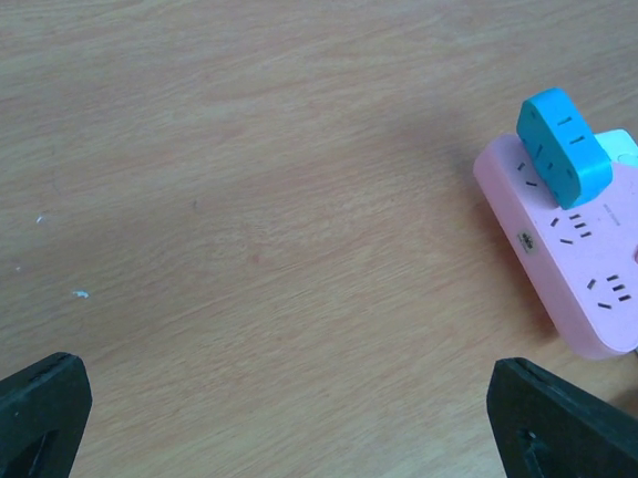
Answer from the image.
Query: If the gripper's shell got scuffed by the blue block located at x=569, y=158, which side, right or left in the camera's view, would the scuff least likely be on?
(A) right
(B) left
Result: (B)
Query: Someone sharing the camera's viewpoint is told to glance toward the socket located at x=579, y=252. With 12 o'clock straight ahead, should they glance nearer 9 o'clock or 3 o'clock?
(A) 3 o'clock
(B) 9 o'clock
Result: (A)
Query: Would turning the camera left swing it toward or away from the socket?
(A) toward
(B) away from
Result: (B)
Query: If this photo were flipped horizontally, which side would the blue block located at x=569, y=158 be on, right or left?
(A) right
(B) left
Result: (B)
